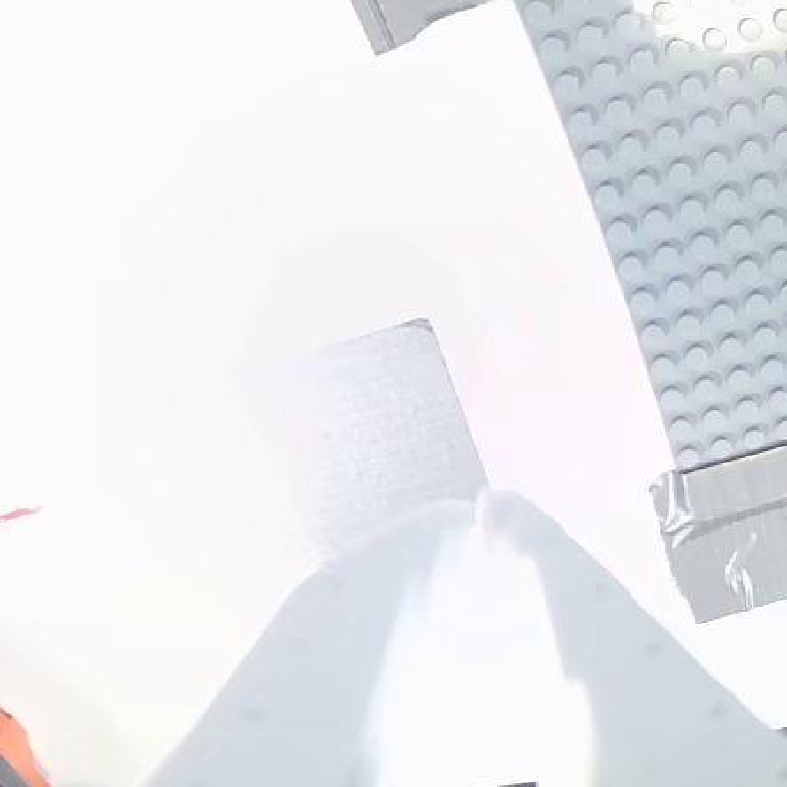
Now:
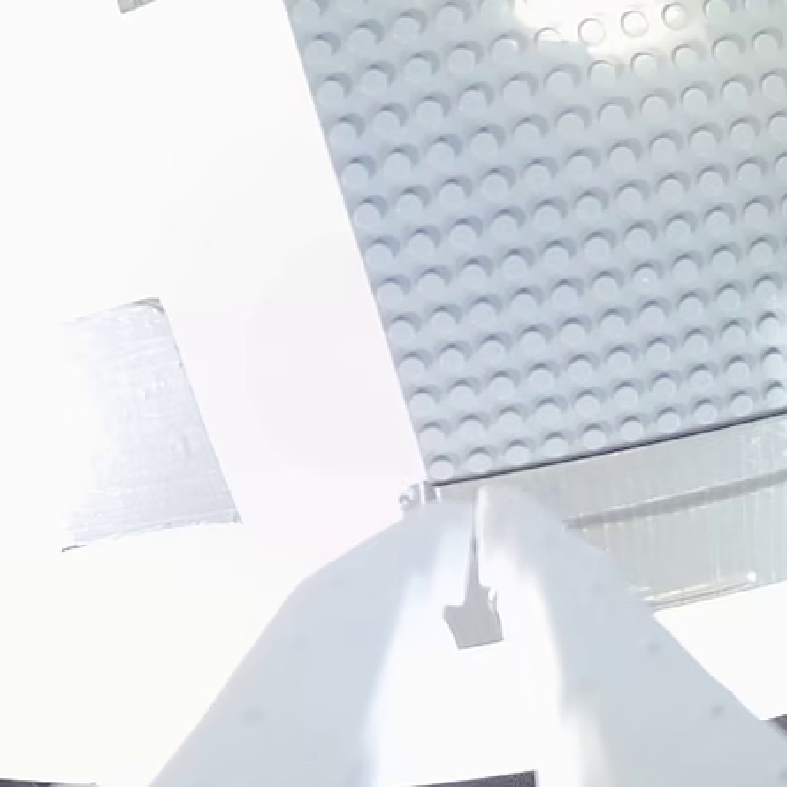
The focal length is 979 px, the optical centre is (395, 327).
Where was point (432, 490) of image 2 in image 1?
[679, 478]
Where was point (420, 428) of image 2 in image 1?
[669, 422]
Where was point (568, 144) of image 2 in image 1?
[785, 157]
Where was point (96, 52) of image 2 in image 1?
[352, 91]
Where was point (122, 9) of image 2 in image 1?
[376, 52]
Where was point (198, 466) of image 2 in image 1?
[464, 472]
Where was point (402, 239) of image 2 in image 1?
[650, 252]
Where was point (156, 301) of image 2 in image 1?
[424, 321]
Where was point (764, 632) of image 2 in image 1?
out of view
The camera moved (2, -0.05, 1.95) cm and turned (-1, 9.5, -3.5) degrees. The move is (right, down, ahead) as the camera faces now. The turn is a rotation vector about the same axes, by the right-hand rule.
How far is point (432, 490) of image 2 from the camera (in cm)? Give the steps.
Same point in image 1: (679, 478)
Lens distortion: too large to triangulate
Estimated depth ≈ 20.7 cm
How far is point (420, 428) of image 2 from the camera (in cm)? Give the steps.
Same point in image 1: (669, 422)
Lens distortion: too large to triangulate
Estimated depth ≈ 20.2 cm
